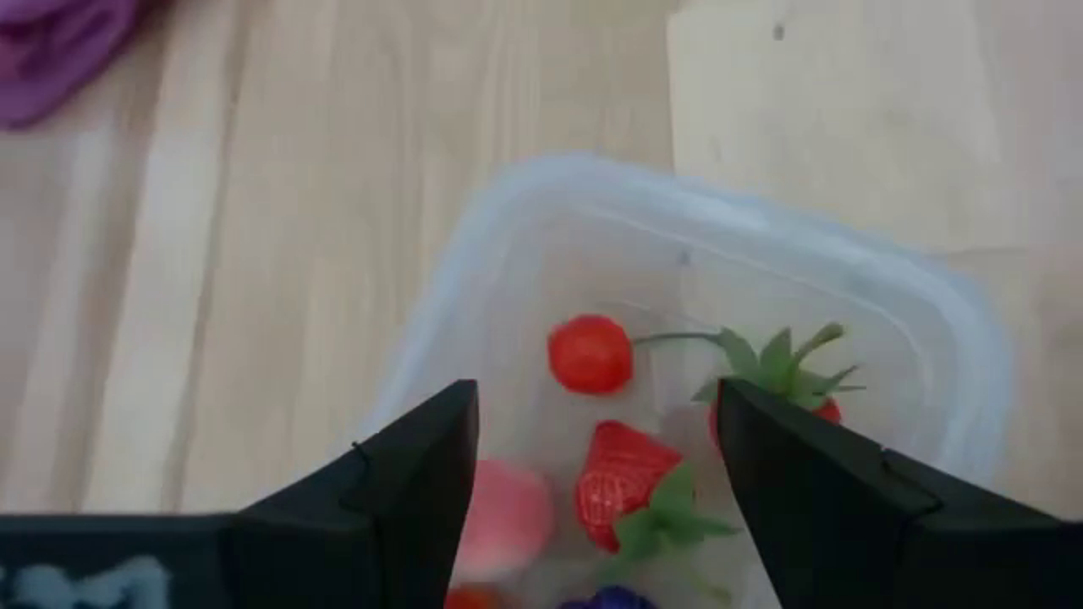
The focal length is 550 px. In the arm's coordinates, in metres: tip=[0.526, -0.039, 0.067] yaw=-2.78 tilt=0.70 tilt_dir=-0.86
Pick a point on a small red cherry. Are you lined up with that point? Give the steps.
Small red cherry: pixel (589, 354)
Where the gripper would land, going straight down: (628, 420)
Error right in the picture: about -0.010 m
Error up in the picture: about 0.018 m
Picture right, in the arm's axes = (cos(yaw), sin(yaw)) = (cos(-2.78), sin(-2.78)) = (-0.935, -0.354)
Picture up, in the arm's axes = (-sin(yaw), cos(yaw)) = (0.354, -0.935)
Move = error right * picture right + error up * picture up = -0.010 * (-0.935, -0.354) + 0.018 * (0.354, -0.935) = (0.016, -0.013) m
New position = tip + move = (0.526, -0.039) + (0.016, -0.013) = (0.542, -0.052) m
Distance to move = sqrt(0.016^2 + (-0.013)^2) = 0.021 m
Lined up (within 0.02 m)? 0.021 >= 0.02, so no
